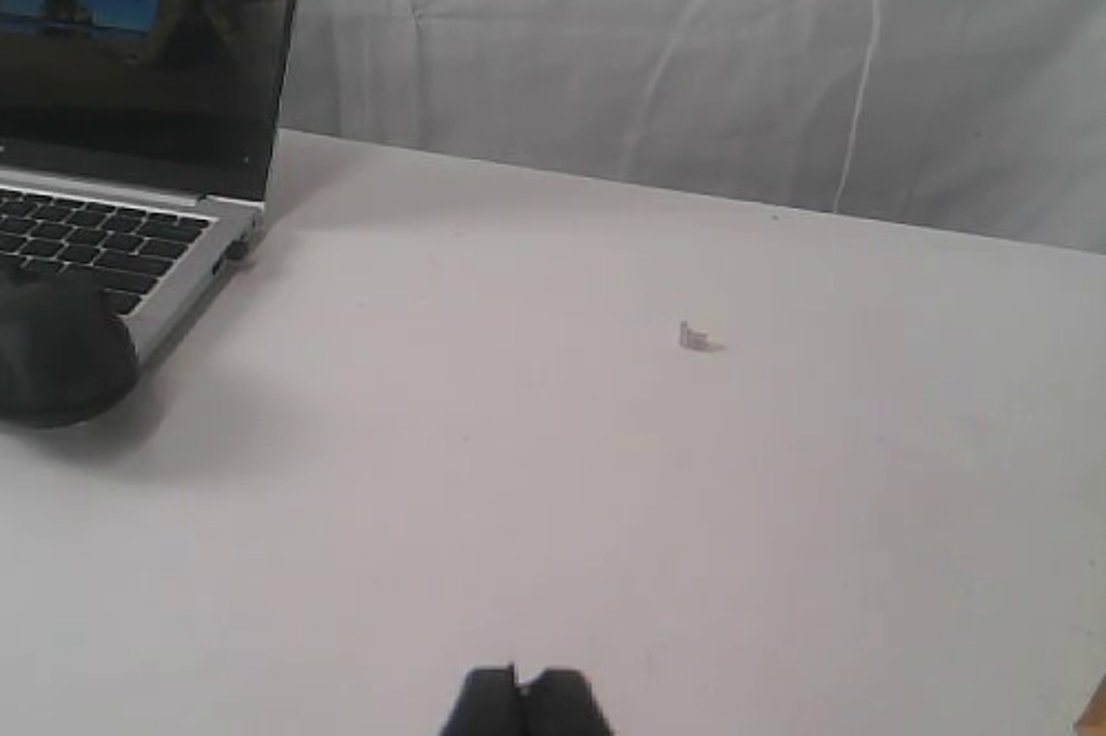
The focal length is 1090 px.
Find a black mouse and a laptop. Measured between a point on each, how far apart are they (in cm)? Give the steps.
Black mouse: at (43, 351), depth ≈ 40.8 cm
Laptop: at (38, 123), depth ≈ 57.7 cm
Offset across the image ≈ 15.4 cm
Depth offset = 57.7 − 40.8 = 16.9 cm
Total distance = √(offset across the image² + depth offset²) = √(15.4² + 16.9²) = 22.9 cm
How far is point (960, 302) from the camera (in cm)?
58.6
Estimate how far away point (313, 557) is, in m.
0.39
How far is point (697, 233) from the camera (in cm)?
62.8
